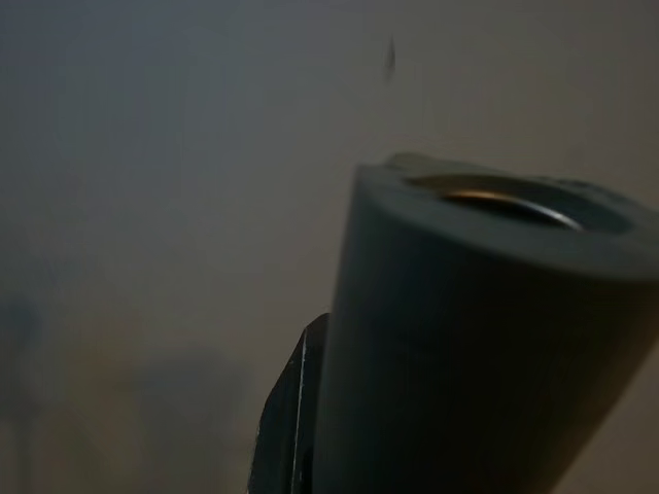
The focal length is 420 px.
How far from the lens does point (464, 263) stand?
0.337ft

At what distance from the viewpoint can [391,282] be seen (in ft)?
0.33

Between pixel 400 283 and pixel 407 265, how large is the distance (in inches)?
0.41

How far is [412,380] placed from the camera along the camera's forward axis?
7.4 centimetres

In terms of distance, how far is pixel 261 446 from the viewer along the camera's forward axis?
7.0cm

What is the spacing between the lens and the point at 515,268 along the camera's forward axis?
11.2 centimetres

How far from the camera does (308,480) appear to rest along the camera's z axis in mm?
67

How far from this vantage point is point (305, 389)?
67mm

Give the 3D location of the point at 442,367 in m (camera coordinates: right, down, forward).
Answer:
(0.020, 0.023, 0.076)

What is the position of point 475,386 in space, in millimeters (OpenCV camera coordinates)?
(27, 27, 77)

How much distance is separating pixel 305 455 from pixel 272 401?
0.036ft

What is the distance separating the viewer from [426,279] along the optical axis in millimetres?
96

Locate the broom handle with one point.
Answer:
(485, 329)

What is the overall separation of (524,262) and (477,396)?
5.5 centimetres
